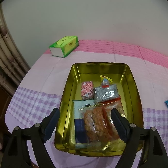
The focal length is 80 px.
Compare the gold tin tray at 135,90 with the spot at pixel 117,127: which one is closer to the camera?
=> The spot at pixel 117,127.
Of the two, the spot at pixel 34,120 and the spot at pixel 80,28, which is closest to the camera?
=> The spot at pixel 34,120.
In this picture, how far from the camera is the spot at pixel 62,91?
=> Approx. 23.8 cm.
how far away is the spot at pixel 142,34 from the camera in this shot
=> Approx. 29.9 cm.
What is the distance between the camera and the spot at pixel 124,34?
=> Approx. 35.0 cm.
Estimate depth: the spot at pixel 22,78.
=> Approx. 76.8 cm.
